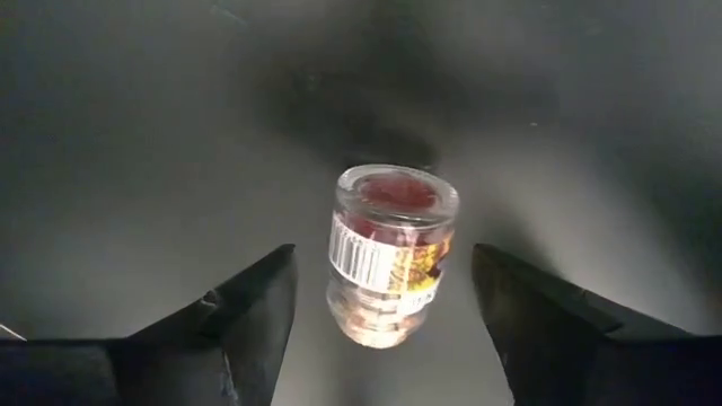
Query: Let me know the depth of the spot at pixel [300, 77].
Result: 13.3 centimetres
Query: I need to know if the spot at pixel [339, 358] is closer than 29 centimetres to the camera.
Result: yes
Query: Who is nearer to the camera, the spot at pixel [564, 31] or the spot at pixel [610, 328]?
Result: the spot at pixel [610, 328]
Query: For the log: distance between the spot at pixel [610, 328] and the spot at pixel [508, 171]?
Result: 9.1 centimetres
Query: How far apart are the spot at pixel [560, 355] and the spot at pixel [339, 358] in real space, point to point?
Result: 14.7 centimetres
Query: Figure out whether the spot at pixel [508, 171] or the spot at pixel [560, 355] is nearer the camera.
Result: the spot at pixel [560, 355]
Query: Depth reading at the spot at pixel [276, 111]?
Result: 13.9 centimetres
